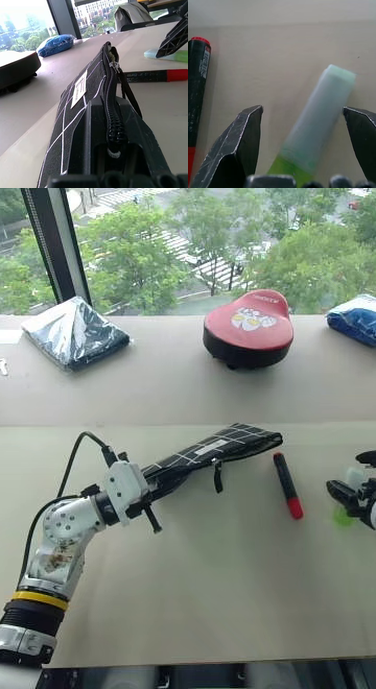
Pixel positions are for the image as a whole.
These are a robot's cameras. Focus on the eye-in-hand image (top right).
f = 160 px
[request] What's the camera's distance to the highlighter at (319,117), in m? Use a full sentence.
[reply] From where the picture was taken, the highlighter at (319,117) is about 0.098 m away.
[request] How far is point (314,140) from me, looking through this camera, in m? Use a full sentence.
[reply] The range from the camera to point (314,140) is 0.097 m.
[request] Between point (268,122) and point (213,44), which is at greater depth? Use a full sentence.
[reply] Between point (268,122) and point (213,44), the more distant from the lens is point (213,44).
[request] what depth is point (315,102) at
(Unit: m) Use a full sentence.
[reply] Looking through the camera, point (315,102) is about 0.103 m away.
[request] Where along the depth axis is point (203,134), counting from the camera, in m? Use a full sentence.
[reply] Point (203,134) has a depth from the camera of 0.117 m.
